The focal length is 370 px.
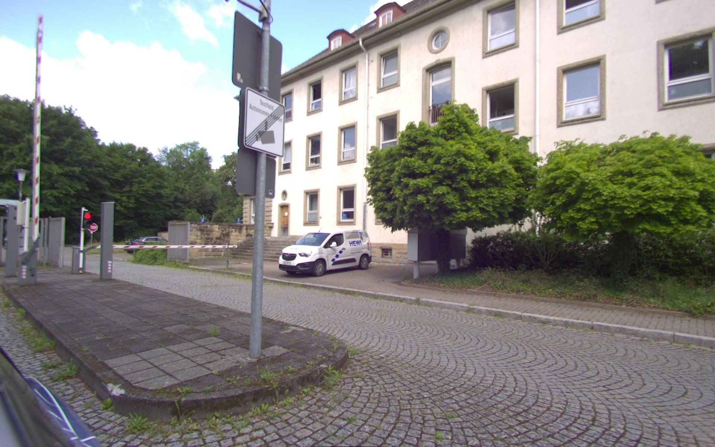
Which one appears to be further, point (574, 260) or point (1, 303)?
point (574, 260)

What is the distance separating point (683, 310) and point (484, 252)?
287 inches

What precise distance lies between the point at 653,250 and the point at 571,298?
13.9 feet

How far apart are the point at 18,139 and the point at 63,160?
17.2 feet

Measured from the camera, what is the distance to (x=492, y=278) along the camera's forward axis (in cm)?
1094

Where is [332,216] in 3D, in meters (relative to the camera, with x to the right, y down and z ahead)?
(-1.18, -0.35, 22.21)

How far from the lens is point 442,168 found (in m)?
10.1

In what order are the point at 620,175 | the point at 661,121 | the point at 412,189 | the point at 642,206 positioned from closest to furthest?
the point at 642,206 < the point at 620,175 < the point at 412,189 < the point at 661,121

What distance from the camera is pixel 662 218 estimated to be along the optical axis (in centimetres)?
779

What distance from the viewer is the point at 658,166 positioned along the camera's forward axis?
25.7 ft

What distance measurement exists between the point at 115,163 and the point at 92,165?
12.5 ft

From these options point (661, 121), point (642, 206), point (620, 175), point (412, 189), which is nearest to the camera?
point (642, 206)

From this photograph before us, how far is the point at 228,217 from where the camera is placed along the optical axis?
6100 cm

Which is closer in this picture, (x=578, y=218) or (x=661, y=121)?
(x=578, y=218)

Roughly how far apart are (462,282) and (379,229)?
8787mm

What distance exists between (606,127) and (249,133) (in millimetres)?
13725

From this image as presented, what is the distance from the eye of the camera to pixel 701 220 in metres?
7.48

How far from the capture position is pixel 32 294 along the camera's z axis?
802cm

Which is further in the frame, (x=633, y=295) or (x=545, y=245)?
(x=545, y=245)

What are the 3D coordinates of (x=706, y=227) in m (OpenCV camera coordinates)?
(7.10, 0.10, 7.44)

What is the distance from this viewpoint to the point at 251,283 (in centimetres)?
1361

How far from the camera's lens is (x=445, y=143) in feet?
35.4

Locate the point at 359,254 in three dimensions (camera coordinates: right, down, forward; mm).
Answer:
(304, 1366, 16028)
